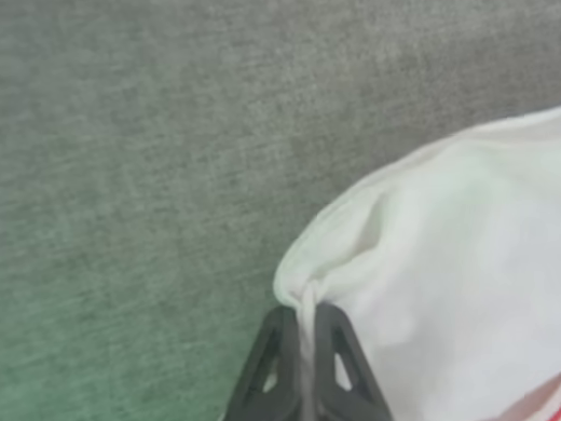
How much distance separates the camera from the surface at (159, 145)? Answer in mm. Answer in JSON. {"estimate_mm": 105}
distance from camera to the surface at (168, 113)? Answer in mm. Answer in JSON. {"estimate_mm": 105}
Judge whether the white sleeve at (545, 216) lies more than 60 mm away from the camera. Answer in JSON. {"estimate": true}
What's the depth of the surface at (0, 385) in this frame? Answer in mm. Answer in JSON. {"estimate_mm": 104}
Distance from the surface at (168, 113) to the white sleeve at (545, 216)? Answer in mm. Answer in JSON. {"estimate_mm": 81}
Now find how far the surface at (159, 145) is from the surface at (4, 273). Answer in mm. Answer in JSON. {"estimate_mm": 38}
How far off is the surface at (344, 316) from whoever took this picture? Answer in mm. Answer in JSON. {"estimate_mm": 95}
